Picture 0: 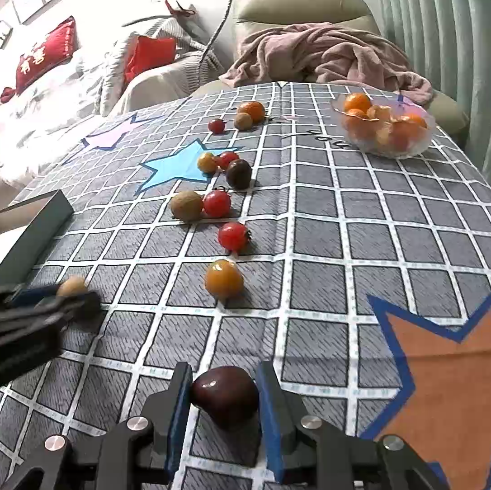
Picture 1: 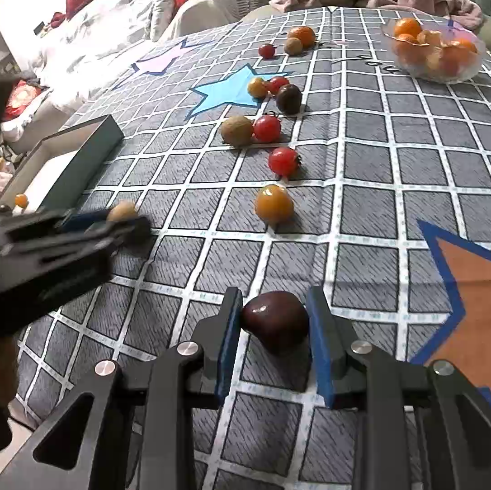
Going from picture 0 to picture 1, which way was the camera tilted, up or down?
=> down
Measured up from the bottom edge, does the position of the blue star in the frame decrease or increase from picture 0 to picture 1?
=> increase
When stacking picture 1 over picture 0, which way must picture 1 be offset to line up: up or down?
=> down
